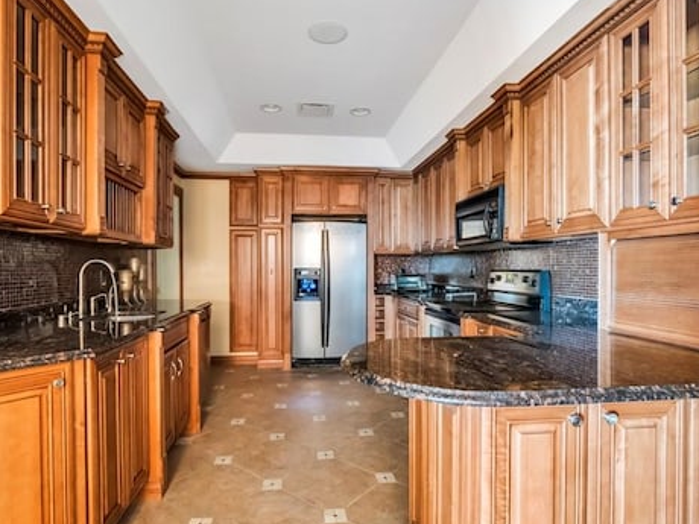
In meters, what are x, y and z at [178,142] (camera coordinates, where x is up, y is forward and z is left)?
(1.12, 3.83, 1.60)

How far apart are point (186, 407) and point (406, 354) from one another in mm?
2093

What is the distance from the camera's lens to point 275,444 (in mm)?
2821

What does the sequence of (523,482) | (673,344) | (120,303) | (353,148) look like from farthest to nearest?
1. (353,148)
2. (120,303)
3. (673,344)
4. (523,482)

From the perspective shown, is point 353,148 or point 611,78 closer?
point 611,78

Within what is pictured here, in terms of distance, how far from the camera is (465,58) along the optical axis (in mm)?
2733

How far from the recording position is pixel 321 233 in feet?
16.3

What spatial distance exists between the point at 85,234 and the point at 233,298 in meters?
2.95

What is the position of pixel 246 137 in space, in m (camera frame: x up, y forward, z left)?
(1.41, 4.68, 1.17)

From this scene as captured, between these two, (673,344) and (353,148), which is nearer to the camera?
(673,344)

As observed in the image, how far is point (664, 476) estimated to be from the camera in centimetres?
117

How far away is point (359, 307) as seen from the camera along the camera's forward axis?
16.5 ft

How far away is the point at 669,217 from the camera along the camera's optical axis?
5.30ft

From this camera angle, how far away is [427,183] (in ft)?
15.4

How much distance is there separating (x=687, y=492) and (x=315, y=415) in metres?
2.61

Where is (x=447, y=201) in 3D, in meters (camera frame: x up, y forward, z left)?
(0.59, 4.09, -0.95)

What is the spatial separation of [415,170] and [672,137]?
350 cm

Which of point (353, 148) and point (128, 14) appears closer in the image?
point (128, 14)

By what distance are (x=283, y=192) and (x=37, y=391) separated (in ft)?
12.5

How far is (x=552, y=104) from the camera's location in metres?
2.31

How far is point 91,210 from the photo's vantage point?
7.08 feet

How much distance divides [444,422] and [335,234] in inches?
150

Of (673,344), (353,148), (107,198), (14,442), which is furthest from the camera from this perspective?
(353,148)
